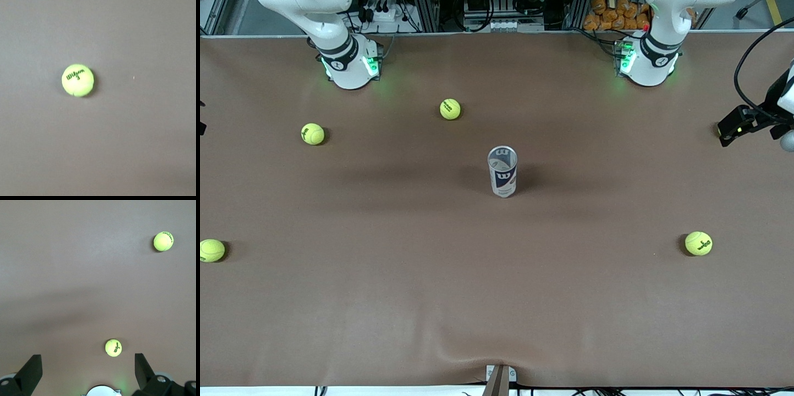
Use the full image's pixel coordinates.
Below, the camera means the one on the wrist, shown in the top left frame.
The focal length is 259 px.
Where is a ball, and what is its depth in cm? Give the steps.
Pixel: (78, 79)
Endpoints: (77, 63), (77, 97)
Size in pixels = 97 - 63 = 34 px
Real size ≈ 7.0 cm
Depth = focal length · real size / size in pixels = 259 · 7.0 / 34 = 53.3 cm
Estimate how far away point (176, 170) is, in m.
0.607
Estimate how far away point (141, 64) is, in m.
0.581
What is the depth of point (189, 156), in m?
0.601
